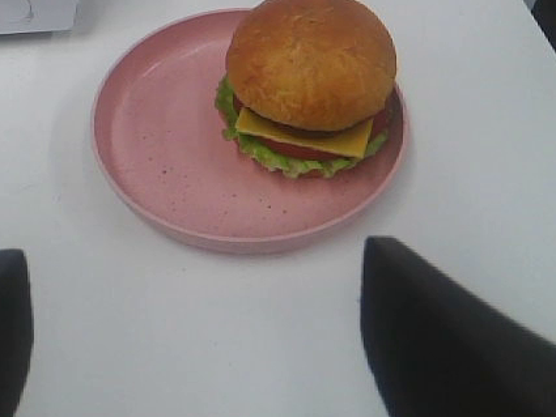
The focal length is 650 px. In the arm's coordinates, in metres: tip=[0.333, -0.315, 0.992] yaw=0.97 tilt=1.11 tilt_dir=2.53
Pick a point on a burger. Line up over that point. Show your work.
Burger: at (308, 80)
Where the gripper would land: below the picture
Error right in the picture ≈ 0.073 m
Error up in the picture ≈ 0.220 m
Picture right, in the arm's axes = (cos(yaw), sin(yaw)) = (cos(0.97), sin(0.97)) = (0.565, 0.825)
Picture up, in the arm's axes = (-sin(yaw), cos(yaw)) = (-0.825, 0.565)
Move = error right * picture right + error up * picture up = 0.073 * (0.565, 0.825) + 0.220 * (-0.825, 0.565) = (-0.140, 0.185) m
Goal = tip + move = (0.333, -0.315) + (-0.140, 0.185) = (0.193, -0.130) m
Distance to move = sqrt((-0.140)^2 + 0.185^2) = 0.232 m
Lined up to begin with (within 0.02 m)? 0.232 >= 0.02, so no
